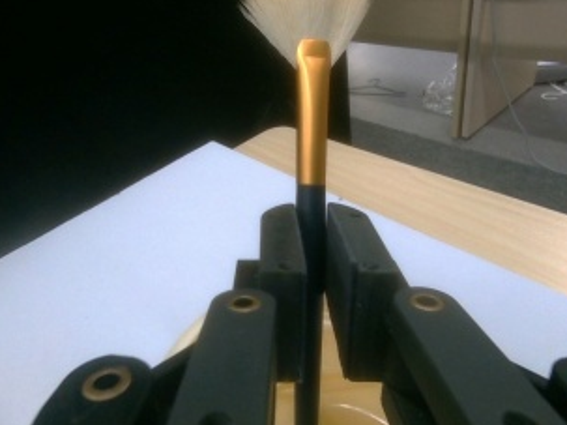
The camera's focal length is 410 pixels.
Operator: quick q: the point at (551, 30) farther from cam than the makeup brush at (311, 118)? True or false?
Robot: True.
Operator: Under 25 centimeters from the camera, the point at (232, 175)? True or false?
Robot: False.
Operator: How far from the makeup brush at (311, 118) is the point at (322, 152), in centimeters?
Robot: Approximately 0.8 centimeters.
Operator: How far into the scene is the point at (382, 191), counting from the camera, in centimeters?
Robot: Approximately 37.8 centimeters.
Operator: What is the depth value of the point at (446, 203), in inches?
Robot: Approximately 13.9 inches.
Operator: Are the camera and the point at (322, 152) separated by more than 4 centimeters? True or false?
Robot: True.
